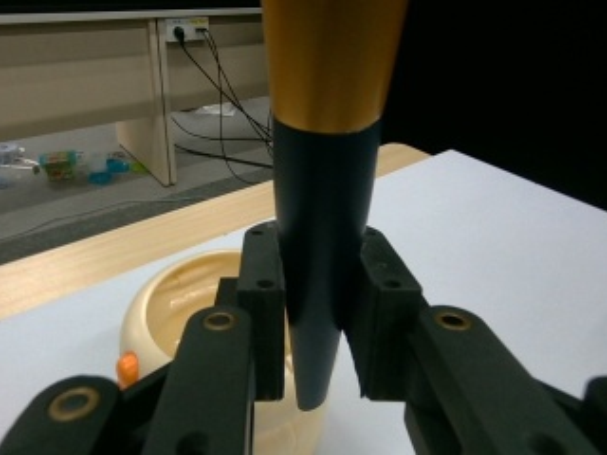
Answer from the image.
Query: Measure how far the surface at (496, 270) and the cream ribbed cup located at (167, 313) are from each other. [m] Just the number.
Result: 0.314
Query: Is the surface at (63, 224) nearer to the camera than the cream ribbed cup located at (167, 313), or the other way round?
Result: cream ribbed cup located at (167, 313)
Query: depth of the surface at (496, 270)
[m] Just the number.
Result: 0.399
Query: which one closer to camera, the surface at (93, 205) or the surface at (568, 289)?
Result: surface at (568, 289)
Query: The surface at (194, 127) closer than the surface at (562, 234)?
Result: no
